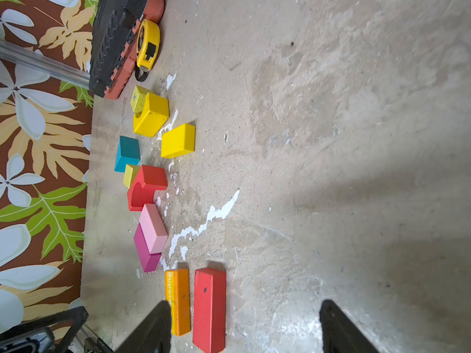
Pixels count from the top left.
If the gripper's lateral error is its position minus the orange block located at (176, 276)'s, with rightward positive in the camera view, is that error negative or positive? Answer: positive
Reading the image from its top edge downward, does the orange block located at (176, 276) come after the yellow brick located at (178, 138)? Answer: yes
To slide the matte pink brick located at (152, 227) away from the centre of the photo, which side of it should I push, left or right? Answer: right
